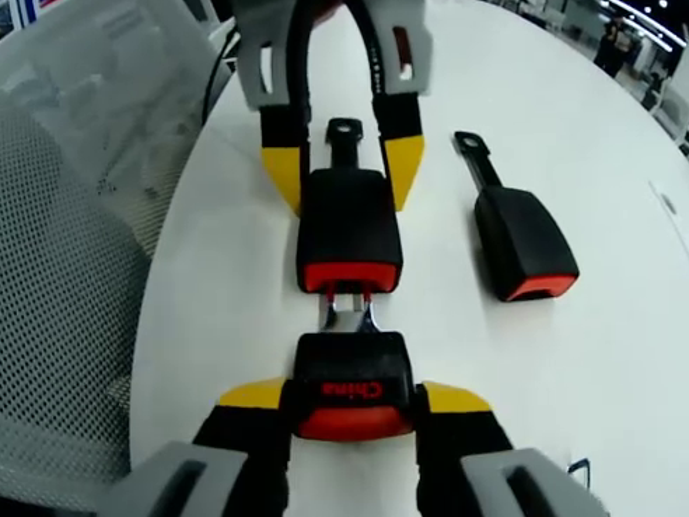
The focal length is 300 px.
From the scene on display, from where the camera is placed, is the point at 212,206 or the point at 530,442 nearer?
the point at 530,442

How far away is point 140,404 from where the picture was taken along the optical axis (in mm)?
112

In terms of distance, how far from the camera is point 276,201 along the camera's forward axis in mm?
181

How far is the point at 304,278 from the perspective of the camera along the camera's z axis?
136 mm

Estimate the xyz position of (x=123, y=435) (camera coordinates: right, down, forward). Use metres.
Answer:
(-0.128, 0.104, 0.113)

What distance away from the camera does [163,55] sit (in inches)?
7.77

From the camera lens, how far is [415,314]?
0.480ft

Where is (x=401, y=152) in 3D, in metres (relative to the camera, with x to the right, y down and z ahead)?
(0.029, -0.054, 0.142)

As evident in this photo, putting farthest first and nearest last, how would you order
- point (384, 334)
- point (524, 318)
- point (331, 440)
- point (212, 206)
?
1. point (212, 206)
2. point (524, 318)
3. point (384, 334)
4. point (331, 440)

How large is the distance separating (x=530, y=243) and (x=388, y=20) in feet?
0.435

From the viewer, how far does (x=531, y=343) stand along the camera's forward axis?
0.138 meters

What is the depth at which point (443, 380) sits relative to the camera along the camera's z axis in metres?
0.129

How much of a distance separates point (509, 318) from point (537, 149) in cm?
19.3

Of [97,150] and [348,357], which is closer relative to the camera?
[348,357]

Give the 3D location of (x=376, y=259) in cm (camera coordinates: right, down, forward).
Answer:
(1.4, 0.1, 12.9)

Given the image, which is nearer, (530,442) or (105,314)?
(530,442)

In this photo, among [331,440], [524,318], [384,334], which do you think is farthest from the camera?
[524,318]

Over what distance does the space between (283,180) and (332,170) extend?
2.8 centimetres

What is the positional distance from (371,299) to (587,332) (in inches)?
5.78

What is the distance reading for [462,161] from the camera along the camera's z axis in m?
0.210

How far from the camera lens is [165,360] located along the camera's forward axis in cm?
12.6

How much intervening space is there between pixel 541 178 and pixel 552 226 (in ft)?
0.310

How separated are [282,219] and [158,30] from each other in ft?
0.824
